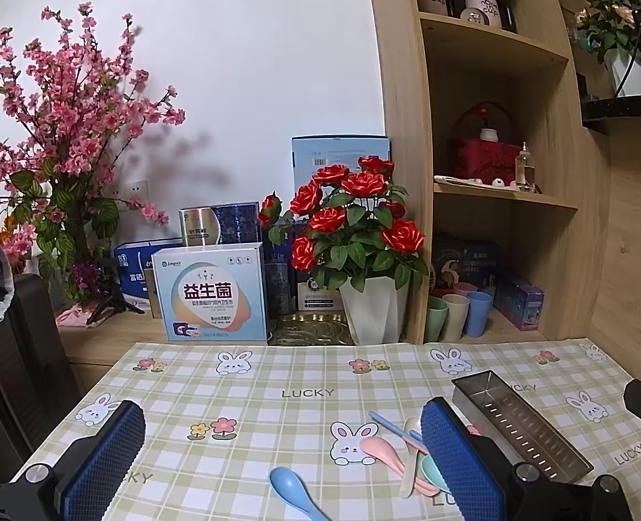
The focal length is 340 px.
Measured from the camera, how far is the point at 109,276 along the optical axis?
3.167ft

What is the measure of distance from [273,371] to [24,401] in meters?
0.60

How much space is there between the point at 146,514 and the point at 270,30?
1204 millimetres

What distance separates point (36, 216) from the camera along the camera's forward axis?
0.77 metres

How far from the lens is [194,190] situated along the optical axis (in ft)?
3.36

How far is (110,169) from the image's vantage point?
856 millimetres

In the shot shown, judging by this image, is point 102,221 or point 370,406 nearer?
point 370,406

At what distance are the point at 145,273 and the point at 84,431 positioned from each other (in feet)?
2.00

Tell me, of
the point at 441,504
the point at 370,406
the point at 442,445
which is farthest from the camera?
the point at 370,406

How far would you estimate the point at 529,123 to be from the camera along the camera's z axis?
0.82 metres

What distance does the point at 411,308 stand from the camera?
2.496 feet

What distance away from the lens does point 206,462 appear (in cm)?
39.7

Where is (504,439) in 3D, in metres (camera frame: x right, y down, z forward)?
(0.268, 0.237, 0.382)

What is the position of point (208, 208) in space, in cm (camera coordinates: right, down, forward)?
(-29.0, -14.1, 85.9)

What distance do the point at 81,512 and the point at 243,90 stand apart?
3.570ft

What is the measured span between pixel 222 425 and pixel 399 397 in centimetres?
30.7

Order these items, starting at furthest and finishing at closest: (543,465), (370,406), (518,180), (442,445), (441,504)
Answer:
1. (518,180)
2. (370,406)
3. (543,465)
4. (441,504)
5. (442,445)

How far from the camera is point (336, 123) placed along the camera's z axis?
975 millimetres

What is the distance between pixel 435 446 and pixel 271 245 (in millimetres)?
819

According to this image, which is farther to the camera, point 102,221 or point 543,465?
point 102,221

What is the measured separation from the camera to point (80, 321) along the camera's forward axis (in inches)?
35.56

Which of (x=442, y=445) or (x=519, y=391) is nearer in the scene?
(x=442, y=445)

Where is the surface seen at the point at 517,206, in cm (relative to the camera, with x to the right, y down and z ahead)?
(63.1, -18.9, 95.6)
